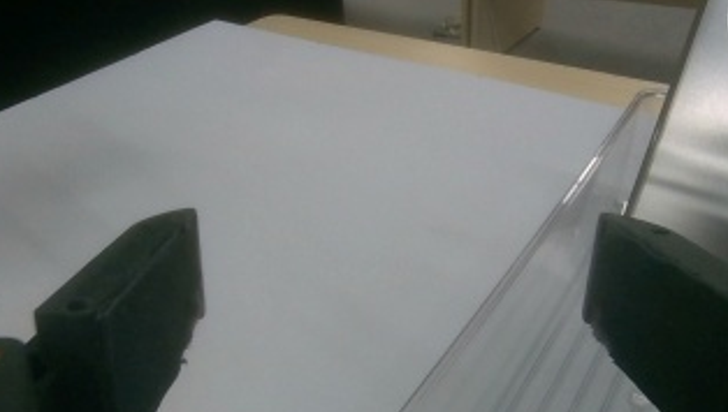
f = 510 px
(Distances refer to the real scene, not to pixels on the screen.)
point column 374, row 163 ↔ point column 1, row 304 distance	250 millimeters
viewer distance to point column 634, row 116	255 millimeters
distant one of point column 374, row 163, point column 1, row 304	Point column 374, row 163
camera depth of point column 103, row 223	340 millimeters
